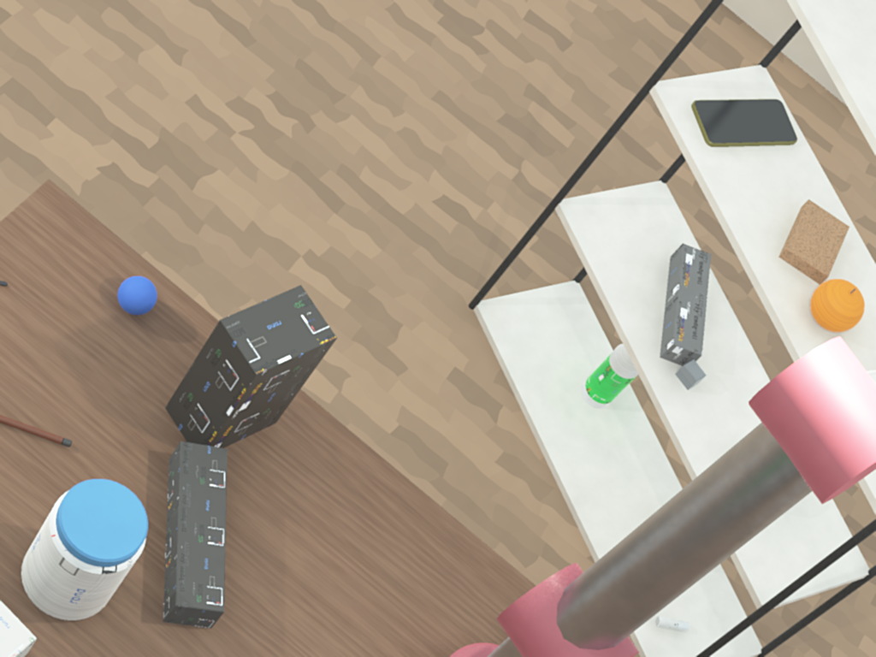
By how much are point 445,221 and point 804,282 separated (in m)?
0.77

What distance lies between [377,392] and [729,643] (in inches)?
25.27

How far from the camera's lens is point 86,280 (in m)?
2.18

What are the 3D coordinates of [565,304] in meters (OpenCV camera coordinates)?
(0.202, -0.037, 3.351)

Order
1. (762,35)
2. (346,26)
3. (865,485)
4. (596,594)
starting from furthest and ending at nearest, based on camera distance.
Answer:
(762,35) > (346,26) > (865,485) > (596,594)

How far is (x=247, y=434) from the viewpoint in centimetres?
214.9

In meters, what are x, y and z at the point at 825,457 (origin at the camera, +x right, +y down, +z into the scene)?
(0.301, 0.100, 1.648)

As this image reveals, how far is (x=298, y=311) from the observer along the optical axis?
2.04 meters

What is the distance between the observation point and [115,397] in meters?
2.12

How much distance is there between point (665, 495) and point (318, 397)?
1.850ft

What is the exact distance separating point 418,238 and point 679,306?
50.7 cm

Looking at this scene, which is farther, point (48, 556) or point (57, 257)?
point (57, 257)

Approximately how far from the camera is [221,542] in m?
2.04

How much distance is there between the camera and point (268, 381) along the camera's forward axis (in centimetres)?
202.3

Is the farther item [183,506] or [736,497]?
[183,506]

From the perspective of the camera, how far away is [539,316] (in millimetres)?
3318

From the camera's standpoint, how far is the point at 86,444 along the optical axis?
81.95 inches
